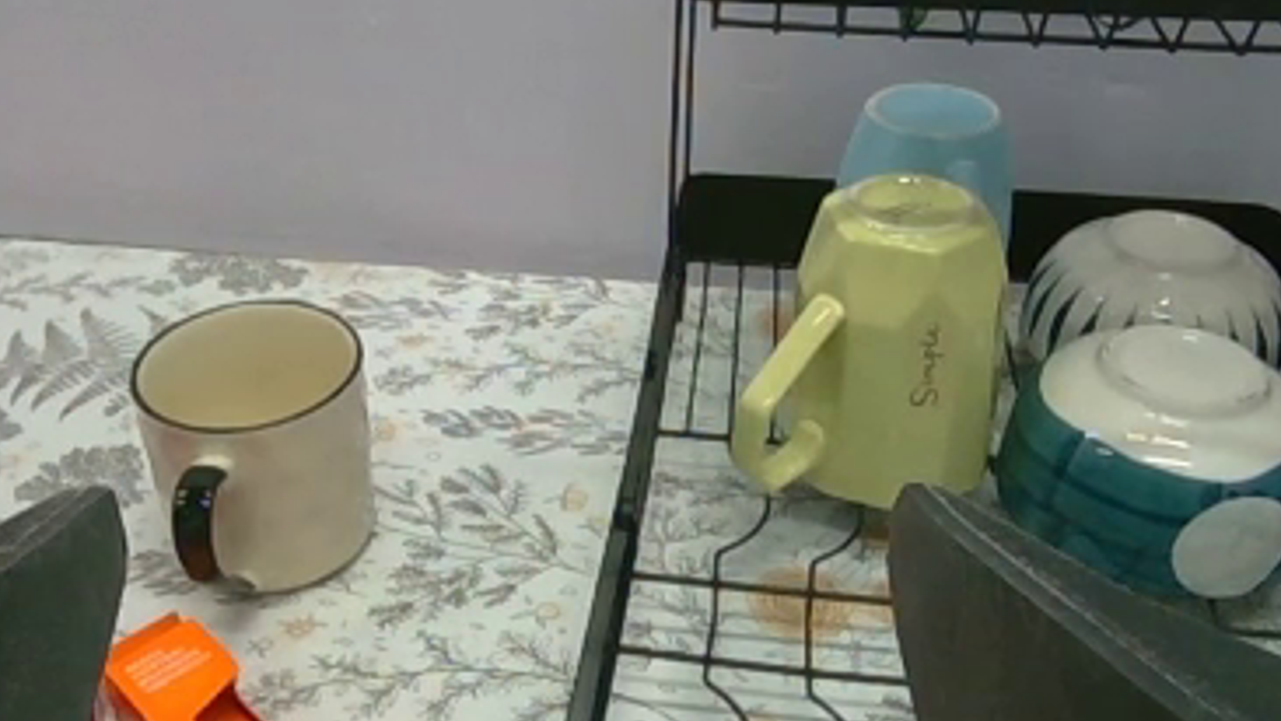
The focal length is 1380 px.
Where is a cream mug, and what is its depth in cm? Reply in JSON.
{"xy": [250, 390], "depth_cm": 55.4}
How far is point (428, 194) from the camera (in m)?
0.755
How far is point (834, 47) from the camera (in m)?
0.665
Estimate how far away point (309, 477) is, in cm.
51.6
